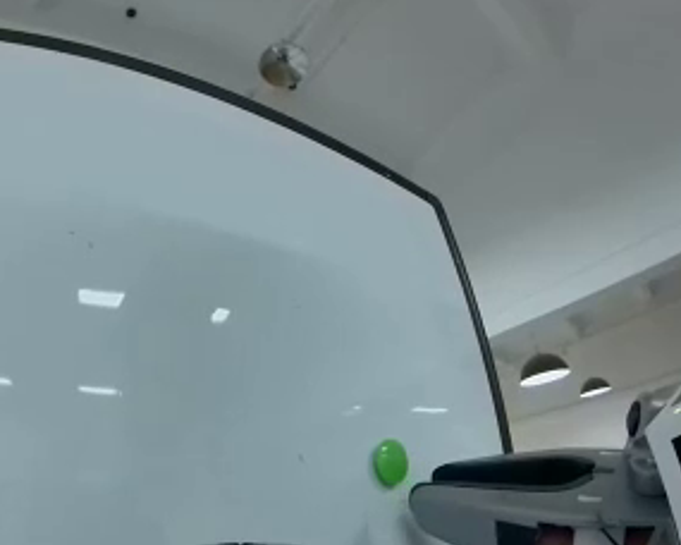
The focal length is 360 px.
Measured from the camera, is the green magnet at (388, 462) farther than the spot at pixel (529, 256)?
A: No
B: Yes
A
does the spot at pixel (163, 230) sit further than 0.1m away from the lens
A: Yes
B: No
A
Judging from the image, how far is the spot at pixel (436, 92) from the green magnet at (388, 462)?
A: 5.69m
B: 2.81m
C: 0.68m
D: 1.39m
B
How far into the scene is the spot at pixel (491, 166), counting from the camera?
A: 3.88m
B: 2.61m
B
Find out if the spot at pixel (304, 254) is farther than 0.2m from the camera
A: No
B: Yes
B
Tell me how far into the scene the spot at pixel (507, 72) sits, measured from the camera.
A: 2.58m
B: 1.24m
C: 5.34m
A
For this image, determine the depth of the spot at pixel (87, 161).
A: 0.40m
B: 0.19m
B
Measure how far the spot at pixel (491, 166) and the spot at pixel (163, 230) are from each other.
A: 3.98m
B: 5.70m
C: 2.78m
C
